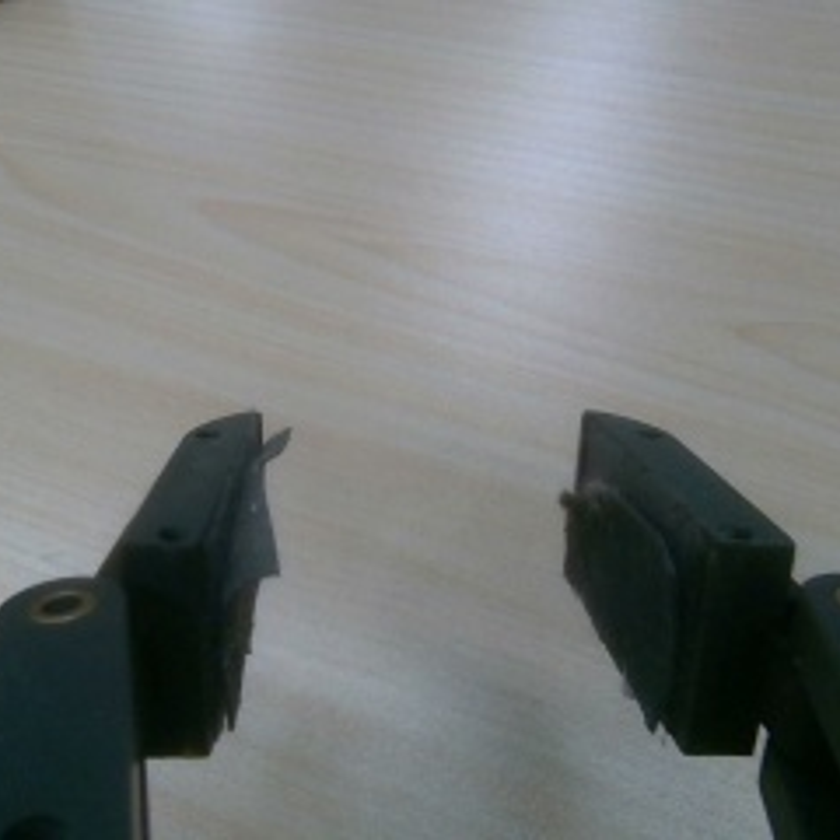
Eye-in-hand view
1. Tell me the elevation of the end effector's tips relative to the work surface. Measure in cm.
3.5
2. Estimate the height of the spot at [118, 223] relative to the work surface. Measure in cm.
0.0
